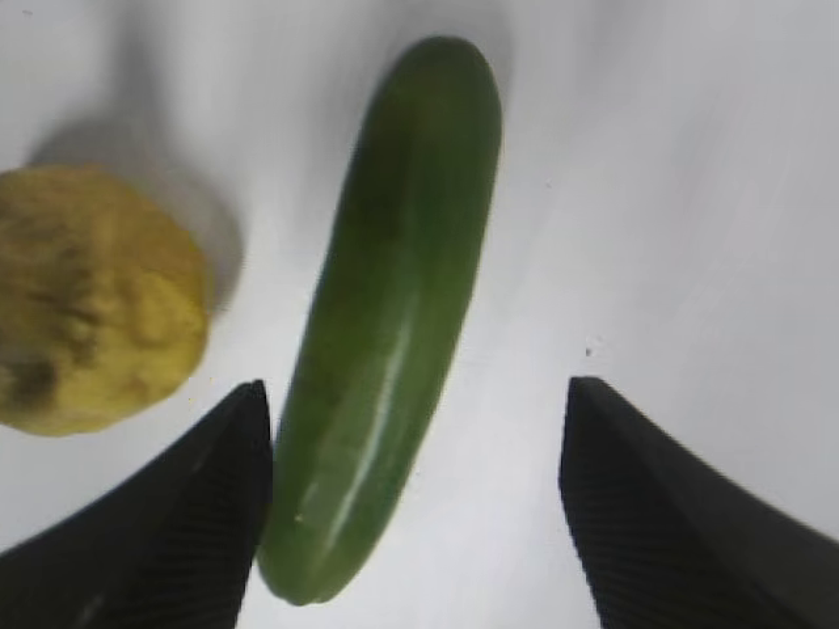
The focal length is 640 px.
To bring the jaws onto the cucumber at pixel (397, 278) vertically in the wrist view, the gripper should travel 4 mm up.
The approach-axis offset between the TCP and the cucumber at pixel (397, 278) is 61 mm.
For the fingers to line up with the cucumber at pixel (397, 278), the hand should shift 4 mm left.
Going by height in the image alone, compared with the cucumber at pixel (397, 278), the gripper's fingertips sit lower.
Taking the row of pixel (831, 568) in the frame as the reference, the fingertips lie above it.
